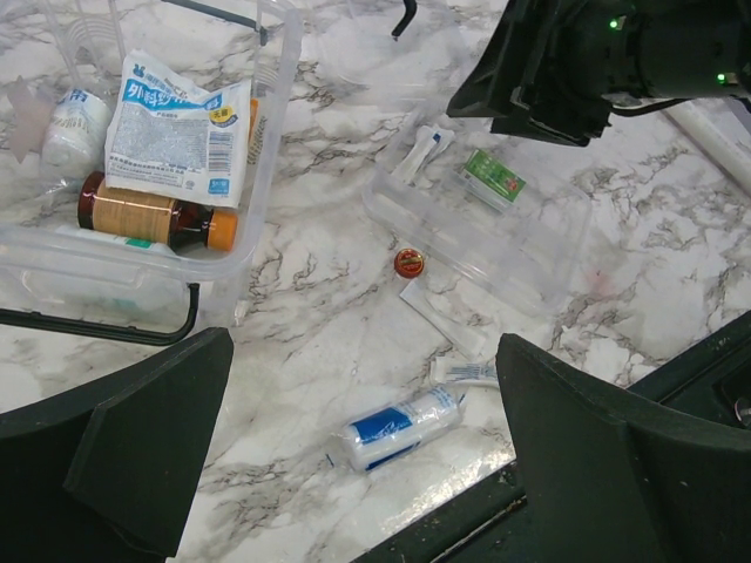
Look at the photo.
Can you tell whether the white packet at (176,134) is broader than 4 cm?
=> yes
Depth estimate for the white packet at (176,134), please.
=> approximately 12.5 in
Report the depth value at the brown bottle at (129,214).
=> approximately 12.0 in
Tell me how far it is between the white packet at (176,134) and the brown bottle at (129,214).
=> approximately 2.5 in
